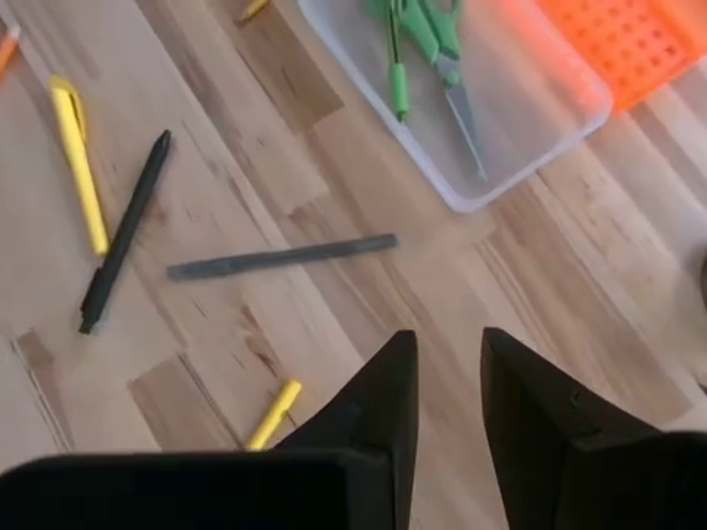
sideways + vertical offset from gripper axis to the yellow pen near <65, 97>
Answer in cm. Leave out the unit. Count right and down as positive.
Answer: -24.3, -5.0
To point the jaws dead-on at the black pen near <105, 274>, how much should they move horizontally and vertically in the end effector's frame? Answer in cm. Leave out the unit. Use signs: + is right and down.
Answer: -20.1, 5.6
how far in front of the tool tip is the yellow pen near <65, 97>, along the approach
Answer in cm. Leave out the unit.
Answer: 25.2
